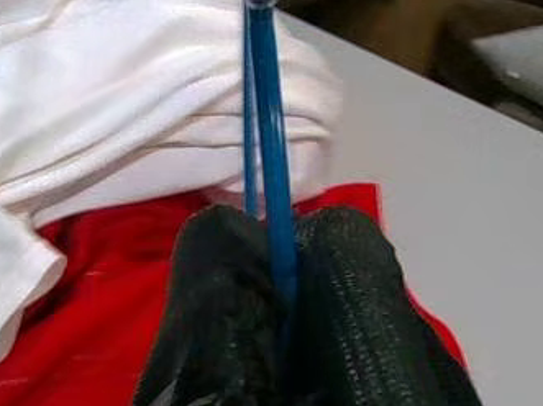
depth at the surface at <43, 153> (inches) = 10
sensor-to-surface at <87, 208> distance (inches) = 11
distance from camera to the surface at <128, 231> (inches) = 11
